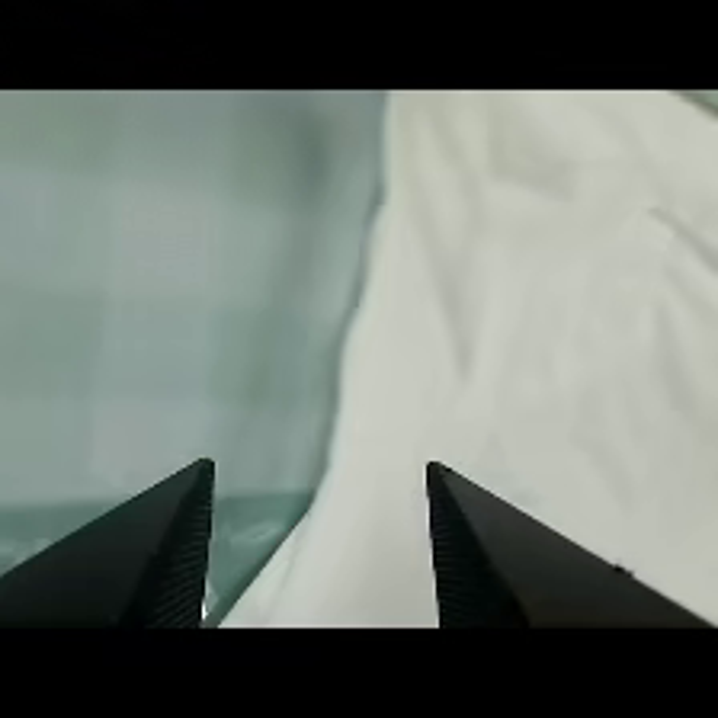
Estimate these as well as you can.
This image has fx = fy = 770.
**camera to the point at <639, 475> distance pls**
19 in

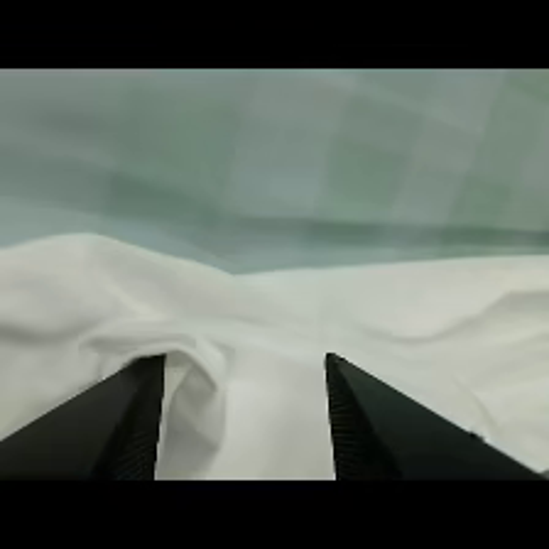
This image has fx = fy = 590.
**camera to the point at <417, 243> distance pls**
10 in

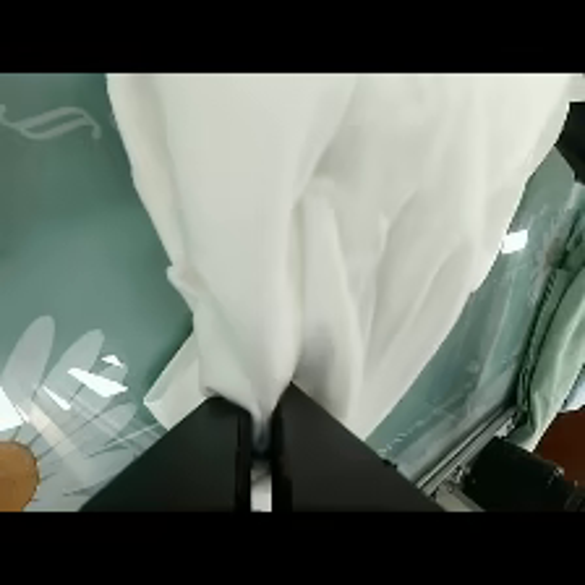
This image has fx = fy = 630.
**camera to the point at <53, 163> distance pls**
7 in

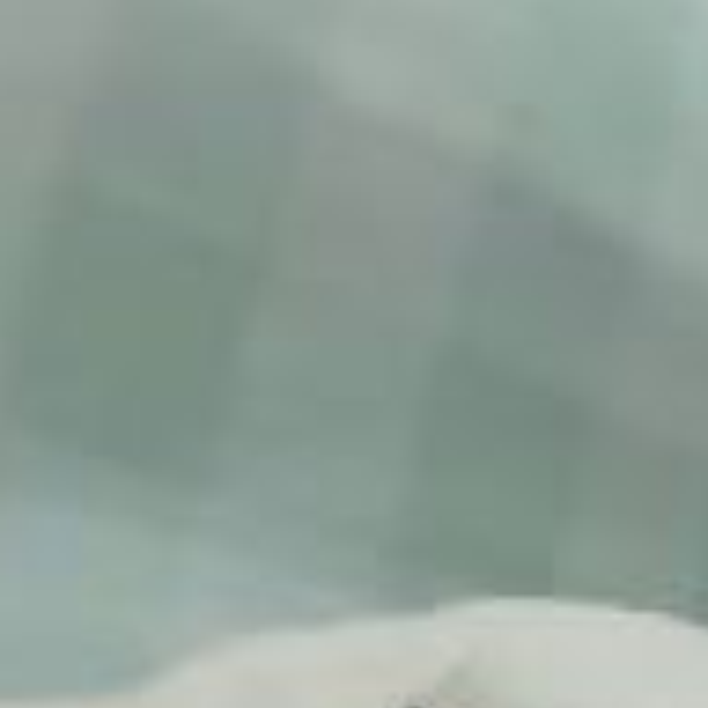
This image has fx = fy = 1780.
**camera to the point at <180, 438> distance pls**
11 in

